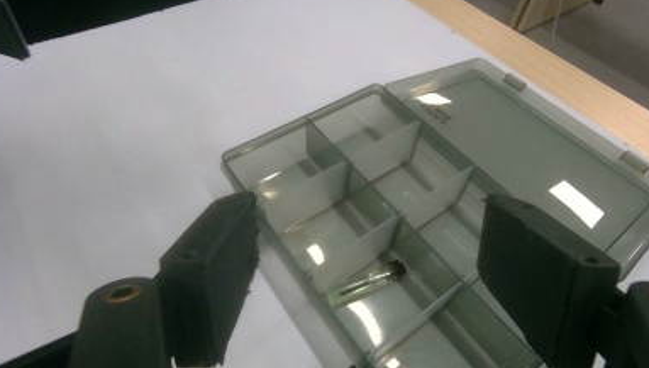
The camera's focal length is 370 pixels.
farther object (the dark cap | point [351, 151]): point [351, 151]
